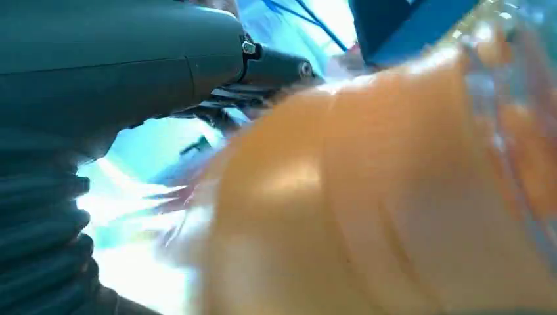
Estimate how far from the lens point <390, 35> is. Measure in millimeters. 355 millimeters
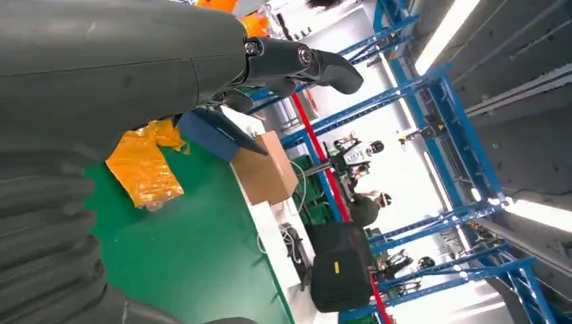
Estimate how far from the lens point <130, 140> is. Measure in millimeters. 471 millimeters
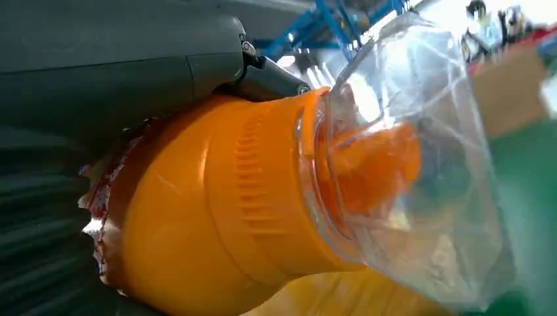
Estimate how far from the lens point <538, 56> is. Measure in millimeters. 438 millimeters
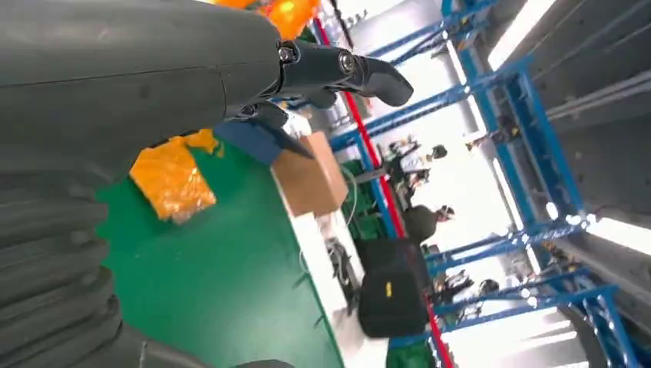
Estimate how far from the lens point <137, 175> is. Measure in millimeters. 398 millimeters
